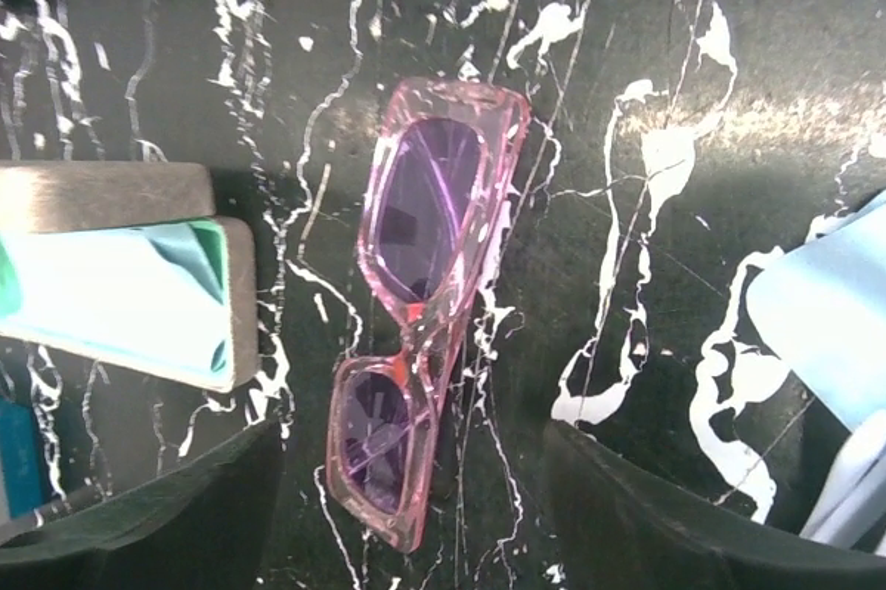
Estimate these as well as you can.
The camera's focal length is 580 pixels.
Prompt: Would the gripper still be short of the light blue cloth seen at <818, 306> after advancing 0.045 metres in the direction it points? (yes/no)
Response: No.

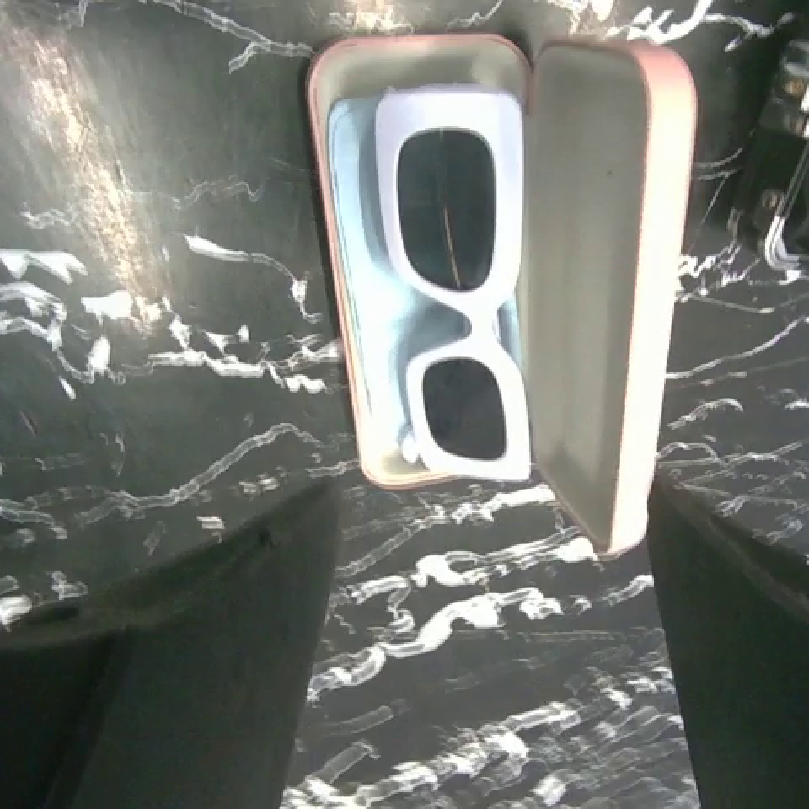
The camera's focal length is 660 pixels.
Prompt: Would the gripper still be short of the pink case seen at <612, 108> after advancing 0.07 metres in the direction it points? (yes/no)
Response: Yes.

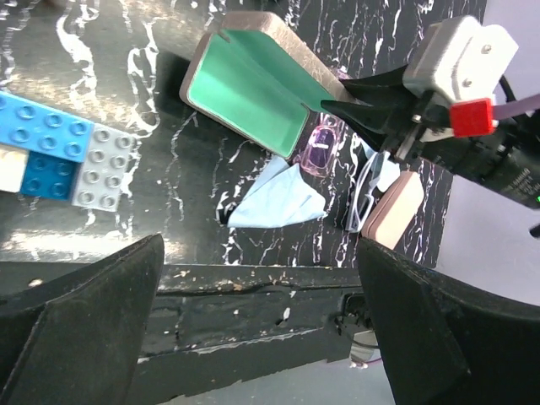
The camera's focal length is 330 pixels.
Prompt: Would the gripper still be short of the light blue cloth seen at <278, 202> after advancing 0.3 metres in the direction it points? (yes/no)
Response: No.

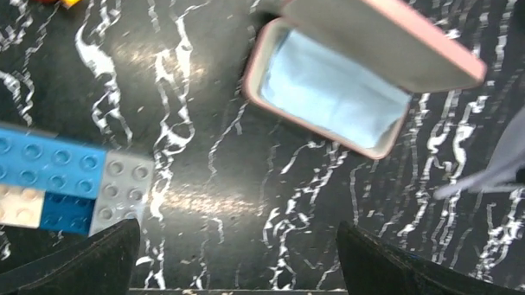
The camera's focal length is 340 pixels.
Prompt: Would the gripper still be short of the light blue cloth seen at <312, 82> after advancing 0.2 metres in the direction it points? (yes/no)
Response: No.

